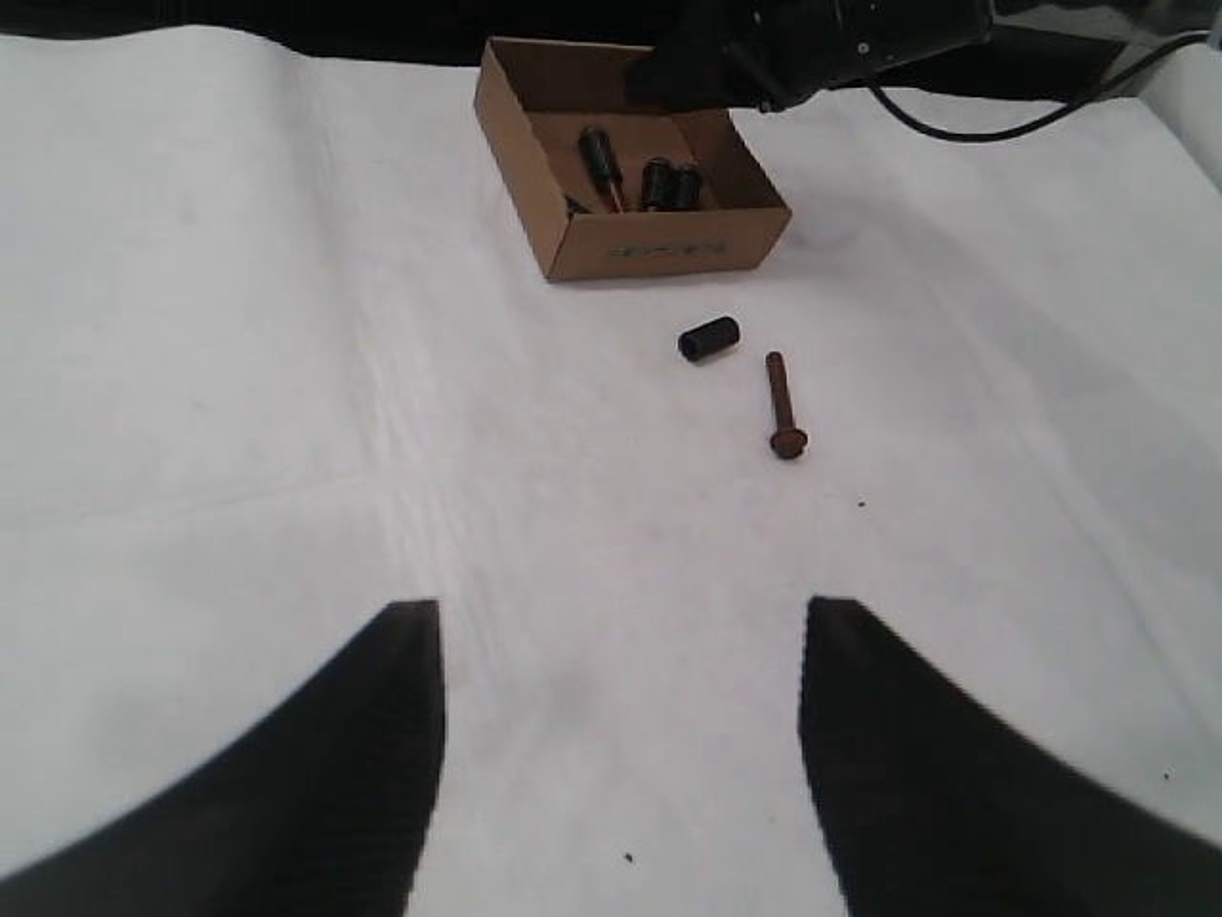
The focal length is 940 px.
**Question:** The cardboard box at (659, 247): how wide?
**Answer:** 0.164 meters

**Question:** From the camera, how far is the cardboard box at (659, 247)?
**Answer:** 0.558 meters

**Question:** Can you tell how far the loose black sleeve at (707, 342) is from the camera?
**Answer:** 0.547 meters

